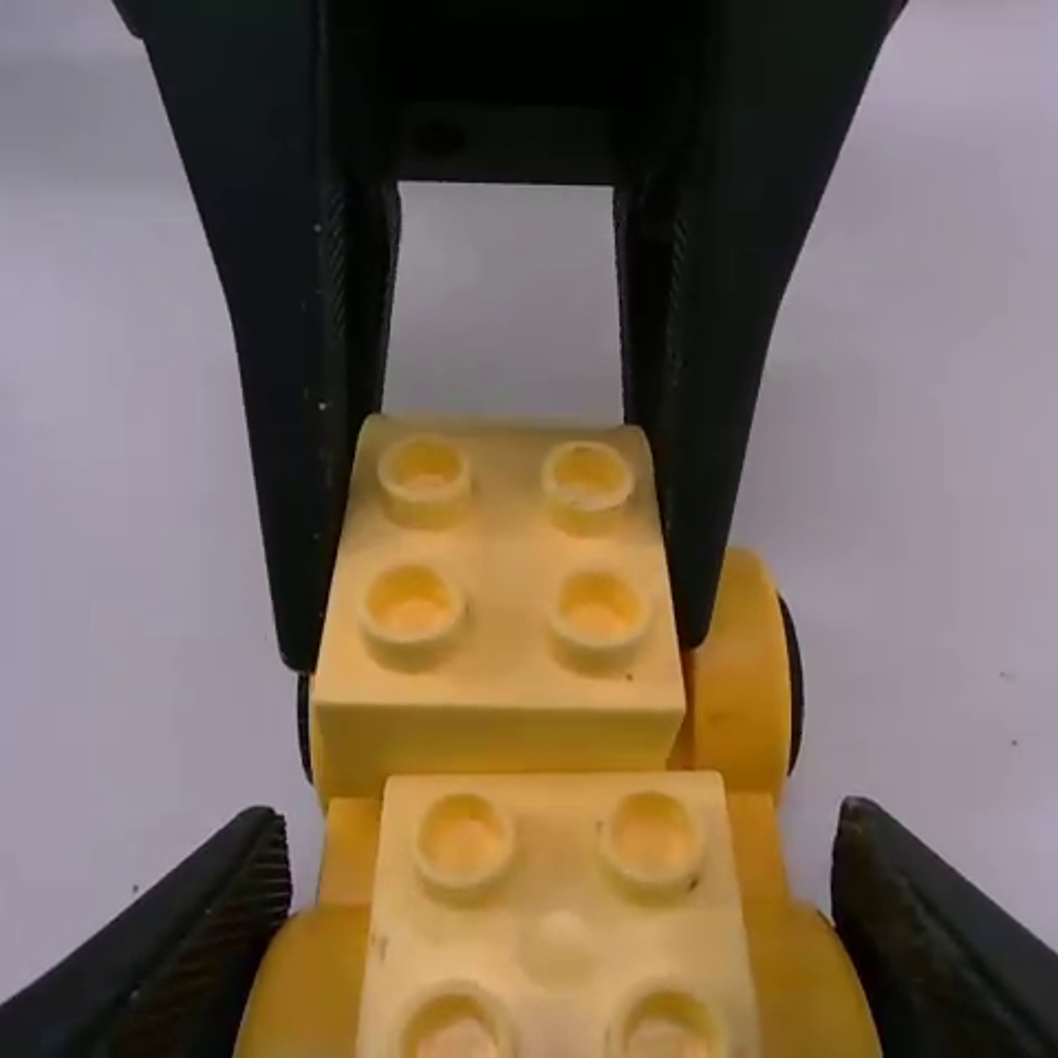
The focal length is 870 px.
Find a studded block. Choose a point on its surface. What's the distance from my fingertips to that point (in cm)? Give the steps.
Where the fingertips would meet: at (557, 856), depth: about 9.5 cm
Studded block: at (556, 882), depth: about 7.2 cm
Forward = object depth - fingertip depth = 7.2 - 9.5 = -2.3 cm
Right of the fingertips: about 0.0 cm
Down from the fingertips: about -0.6 cm
Straight-line distance = sqrt(forward^2 + right^2 + down^2) = sqrt((-2.3)^2 + 0.0^2 + (-0.6)^2) = 2.4 cm
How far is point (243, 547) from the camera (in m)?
0.147
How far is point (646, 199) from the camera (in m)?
0.112
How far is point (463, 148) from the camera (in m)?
0.122
